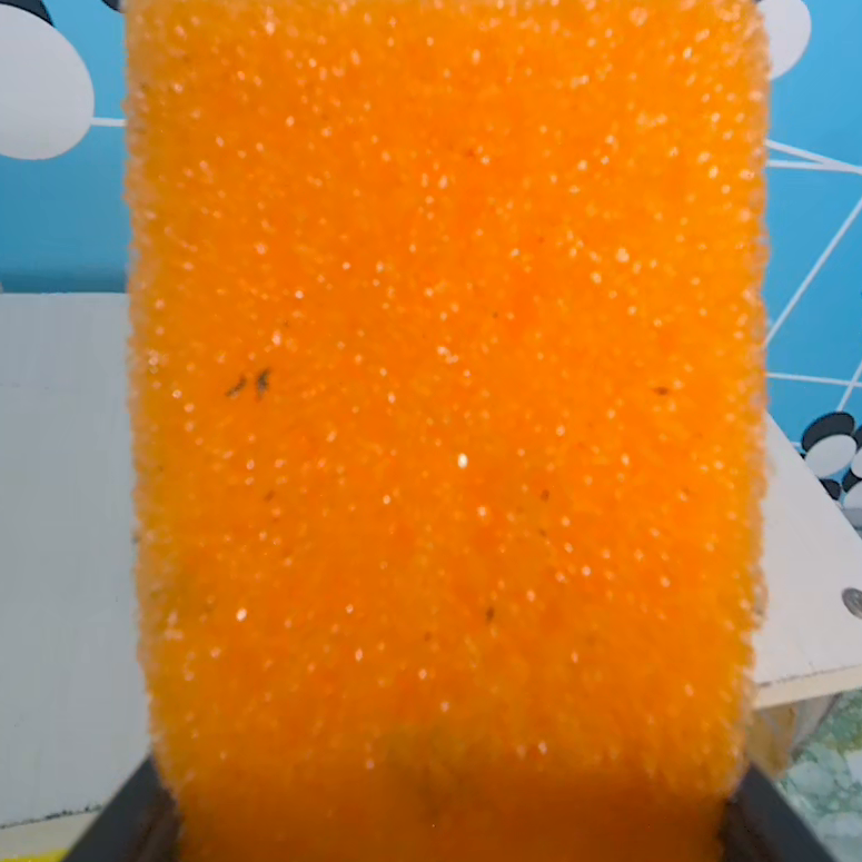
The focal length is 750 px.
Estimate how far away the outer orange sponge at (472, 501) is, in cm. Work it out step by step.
True span ≈ 6.5 cm
Edge pixels: (137, 503), (757, 500)
Apparent span = √((757 − 137)² + (503 − 500)²) = 620 px
Depth = focal length × true span / apparent span = 750 × 6.5 / 620 = 7.9 cm
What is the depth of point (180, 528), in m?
0.077
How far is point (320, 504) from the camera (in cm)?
7.8
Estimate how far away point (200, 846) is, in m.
0.077
